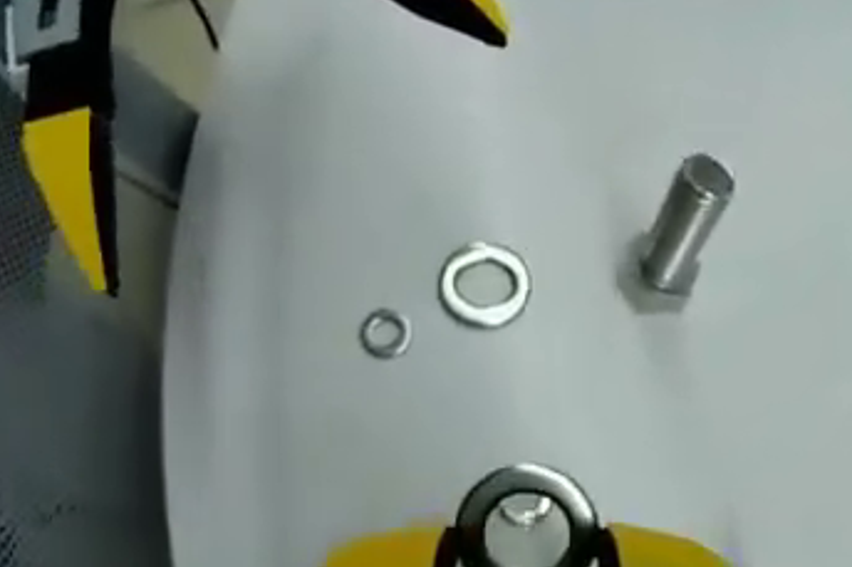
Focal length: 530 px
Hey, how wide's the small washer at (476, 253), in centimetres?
3.5 centimetres, roughly.

